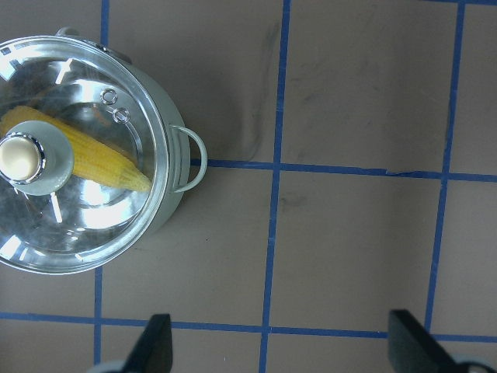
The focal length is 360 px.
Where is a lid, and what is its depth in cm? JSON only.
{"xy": [83, 183], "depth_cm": 40.8}
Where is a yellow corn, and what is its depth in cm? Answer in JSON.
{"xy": [99, 163], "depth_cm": 40.7}
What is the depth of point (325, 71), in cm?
48.9
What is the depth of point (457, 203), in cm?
50.9
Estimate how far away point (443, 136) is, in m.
0.499
